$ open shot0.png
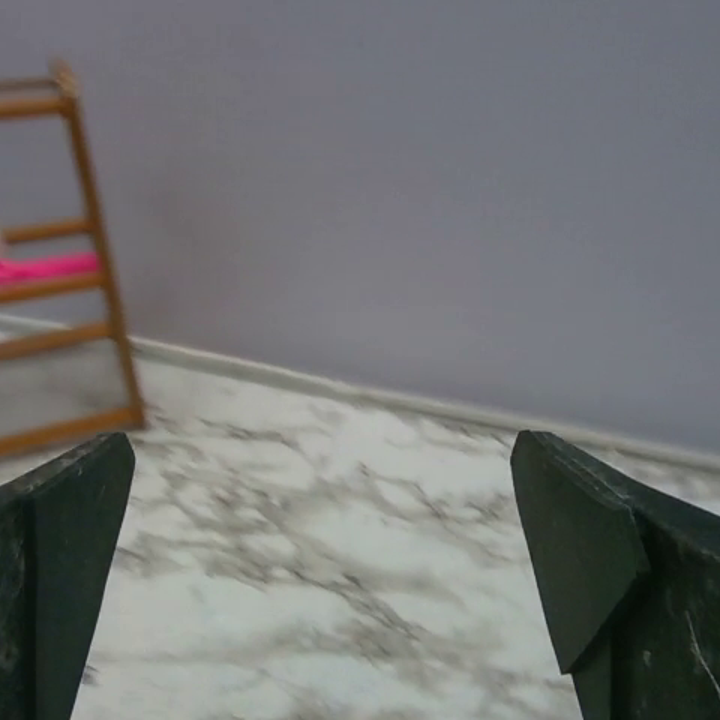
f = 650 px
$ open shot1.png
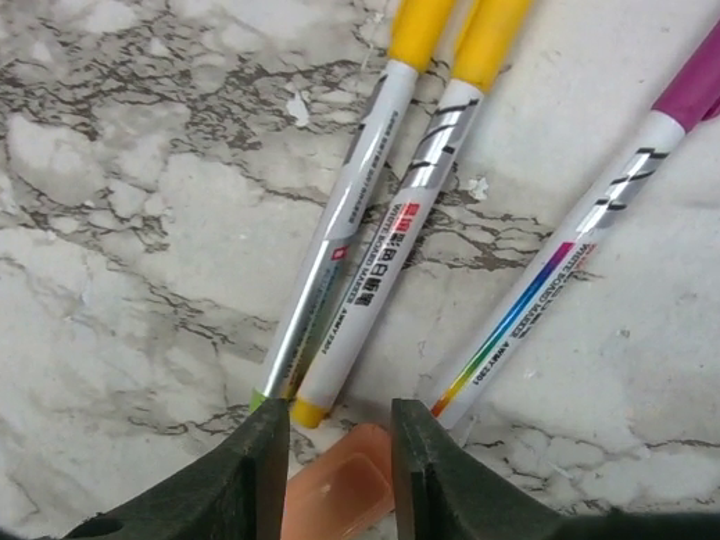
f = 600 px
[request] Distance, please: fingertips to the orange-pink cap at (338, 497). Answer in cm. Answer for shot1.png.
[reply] 2.4 centimeters
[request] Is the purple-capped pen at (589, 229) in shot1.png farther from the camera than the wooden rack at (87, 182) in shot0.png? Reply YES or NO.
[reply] NO
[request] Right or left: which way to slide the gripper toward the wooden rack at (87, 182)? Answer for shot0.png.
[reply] left
